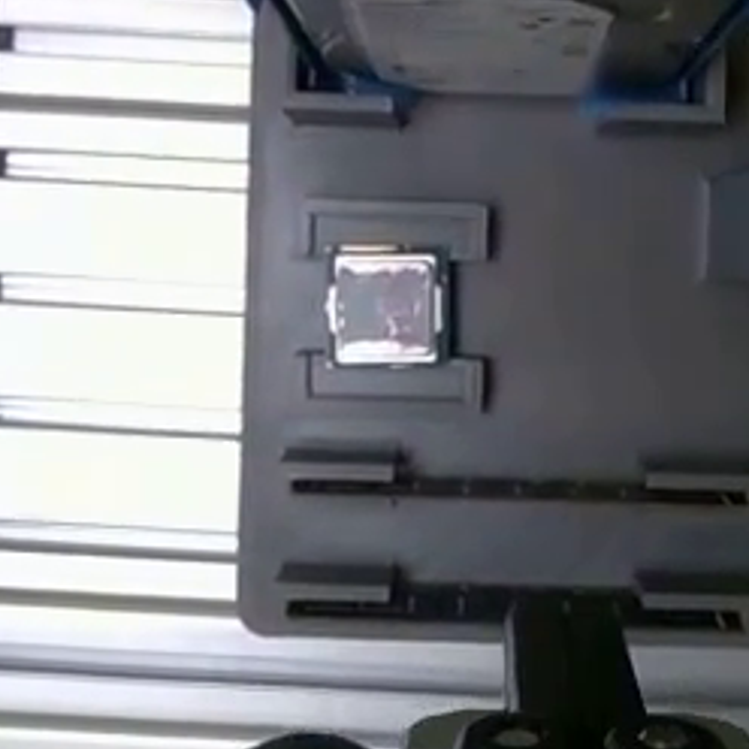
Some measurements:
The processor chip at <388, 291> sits 36.1 centimetres from the camera.
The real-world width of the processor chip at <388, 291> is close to 3.5 centimetres.
